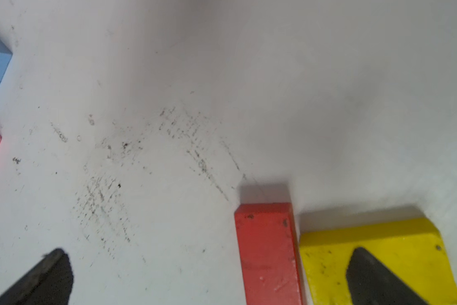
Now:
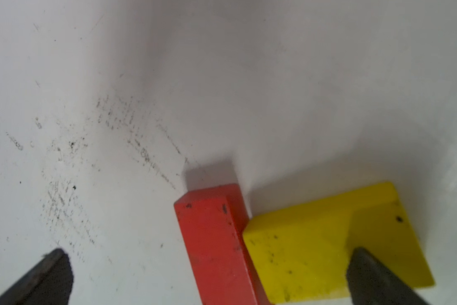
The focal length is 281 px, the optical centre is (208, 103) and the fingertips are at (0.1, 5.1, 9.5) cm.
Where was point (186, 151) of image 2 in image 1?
[245, 168]
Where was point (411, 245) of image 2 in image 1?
[445, 270]
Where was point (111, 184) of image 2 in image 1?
[161, 187]
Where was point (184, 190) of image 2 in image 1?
[237, 202]
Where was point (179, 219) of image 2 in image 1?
[238, 227]
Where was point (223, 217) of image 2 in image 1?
[283, 230]
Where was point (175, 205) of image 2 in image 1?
[235, 214]
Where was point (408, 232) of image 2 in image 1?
[444, 258]
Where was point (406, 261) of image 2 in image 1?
[438, 282]
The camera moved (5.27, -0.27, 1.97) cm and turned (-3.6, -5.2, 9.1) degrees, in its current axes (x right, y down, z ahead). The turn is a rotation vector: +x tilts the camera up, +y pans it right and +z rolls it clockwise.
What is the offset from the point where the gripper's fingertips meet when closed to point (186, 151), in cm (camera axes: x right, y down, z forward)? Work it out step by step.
Same point in image 1: (245, 168)
Lens distortion: small
Without the rotation = (245, 168) rotated by (3.6, 5.2, -9.1) degrees = (279, 142)
Parallax in x = 279 − 186 = 93 px
Pixels from centre = 279 − 208 = 71 px
Depth = (focal length × move right − pixels from centre × move ahead) ÷ parallax = (281 × 5.27 − 71 × 1.97) ÷ 93 = (1480.87 − 139.87) ÷ 93 = 1341 ÷ 93 = 14.4 cm
Right of the camera ≈ -1.1 cm
Down from the camera ≈ 2.3 cm
Offset = (right, down, depth) − fingertips = (-1.1, 2.3, 14.4) − (0.1, 5.1, 9.5) = (-1.2, -2.8, 4.9) cm
Between the fingers? no
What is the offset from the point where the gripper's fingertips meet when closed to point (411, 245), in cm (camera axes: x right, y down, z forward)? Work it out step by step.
Same point in image 1: (445, 270)
Lens distortion: small
Without the rotation = (445, 270) rotated by (3.6, 5.2, -9.1) degrees = (508, 217)
Parallax in x = 508 − 411 = 97 px
Pixels from centre = 508 − 208 = 300 px
Depth = (focal length × move right − pixels from centre × move ahead) ÷ parallax = (281 × 5.27 − 300 × 1.97) ÷ 97 = (1480.87 − 591) ÷ 97 = 889.87 ÷ 97 = 9.2 cm
Right of the camera ≈ 6.6 cm
Down from the camera ≈ 4.3 cm
Offset = (right, down, depth) − fingertips = (6.6, 4.3, 9.2) − (0.1, 5.1, 9.5) = (6.5, -0.8, -0.3) cm
Between the fingers? no
